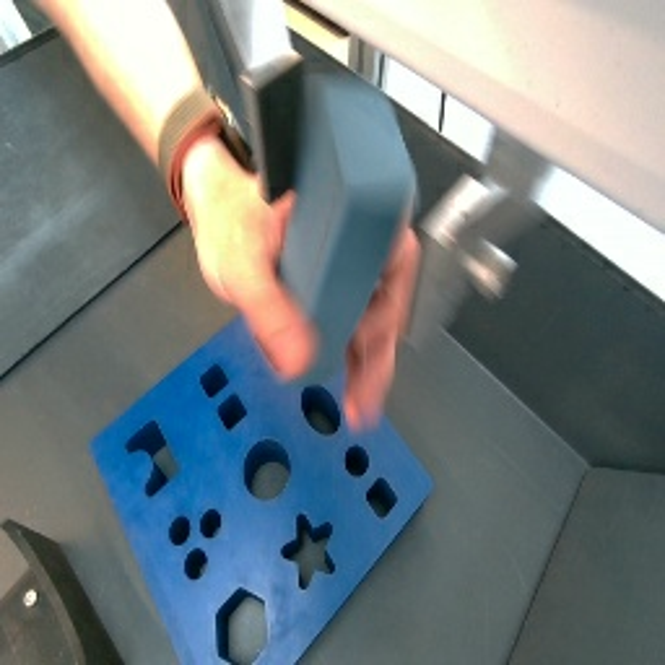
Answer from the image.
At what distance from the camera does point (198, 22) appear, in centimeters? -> Estimated at 53.8 cm.
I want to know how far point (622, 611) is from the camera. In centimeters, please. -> Looks like 32.4 cm.
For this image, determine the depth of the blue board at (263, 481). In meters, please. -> 0.408 m, roughly.
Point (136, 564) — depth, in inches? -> I'd say 14.9 in.
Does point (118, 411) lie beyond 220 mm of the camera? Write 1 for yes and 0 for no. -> 1
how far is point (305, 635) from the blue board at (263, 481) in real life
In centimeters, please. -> It's about 12.3 cm.
